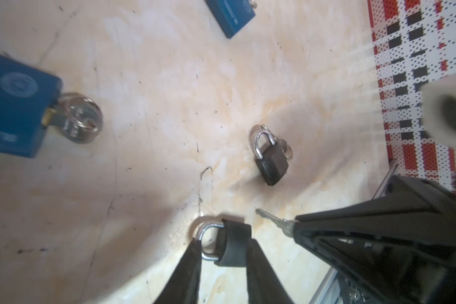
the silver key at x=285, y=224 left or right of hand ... Right.
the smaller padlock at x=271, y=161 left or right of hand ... Right.
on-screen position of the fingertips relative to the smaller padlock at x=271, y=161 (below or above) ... Below.
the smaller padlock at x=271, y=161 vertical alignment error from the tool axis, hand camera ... 6 mm up.
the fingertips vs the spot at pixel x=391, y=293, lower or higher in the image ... Higher.
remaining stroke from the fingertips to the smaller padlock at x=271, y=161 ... 83 mm.
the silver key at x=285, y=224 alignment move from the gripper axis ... 50 mm right, then 22 mm down.
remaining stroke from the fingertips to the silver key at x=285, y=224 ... 36 mm.
